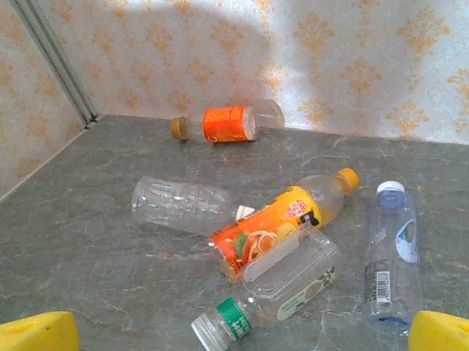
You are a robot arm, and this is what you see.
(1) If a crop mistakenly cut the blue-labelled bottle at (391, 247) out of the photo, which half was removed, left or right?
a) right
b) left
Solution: a) right
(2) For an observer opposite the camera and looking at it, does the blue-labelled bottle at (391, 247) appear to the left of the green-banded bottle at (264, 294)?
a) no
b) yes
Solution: b) yes
